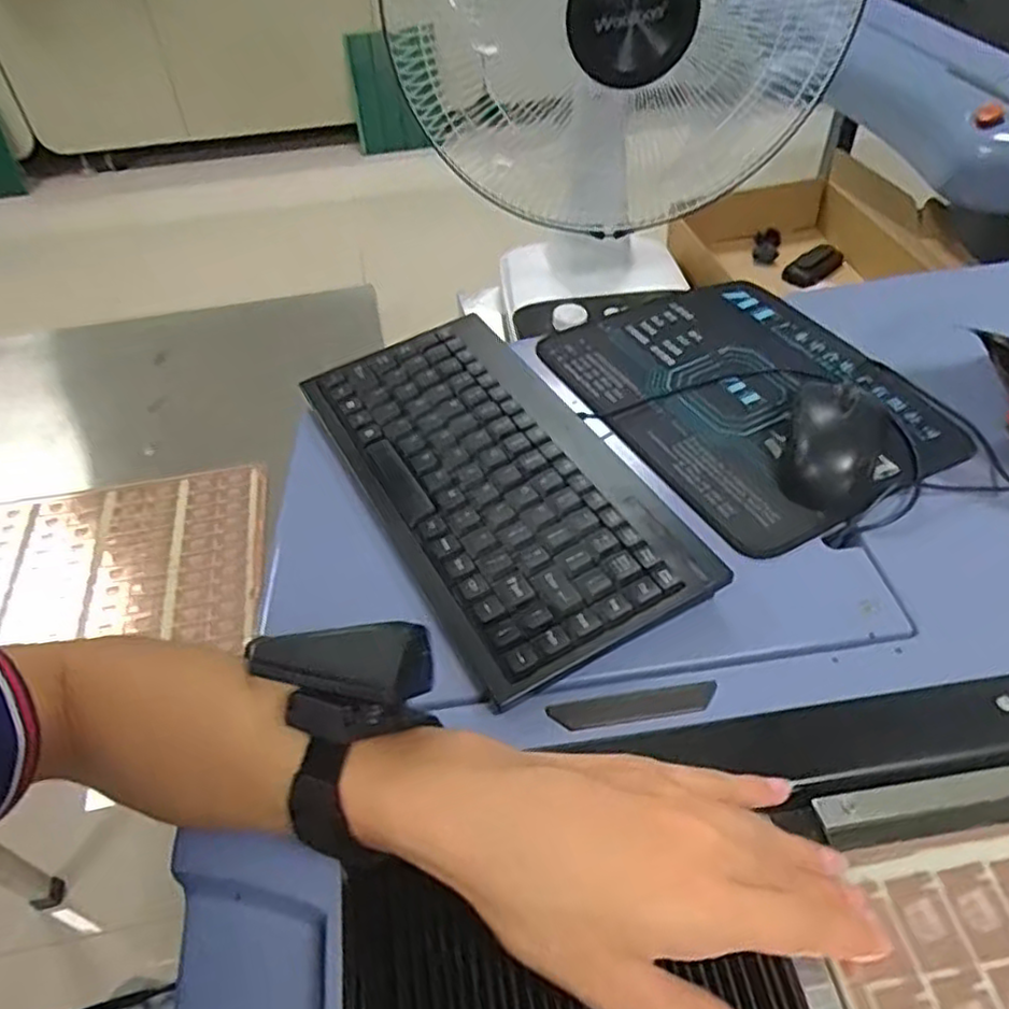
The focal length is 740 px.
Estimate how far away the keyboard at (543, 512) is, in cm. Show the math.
Opposite edges: (424, 331), (613, 647)
True size ≈ 23.5 cm
Apparent size = √((613 − 424)² + (647 − 331)²) = 368 px
Depth = focal length × true size ÷ apparent size = 740 × 23.5 ÷ 368 = 47.3 cm
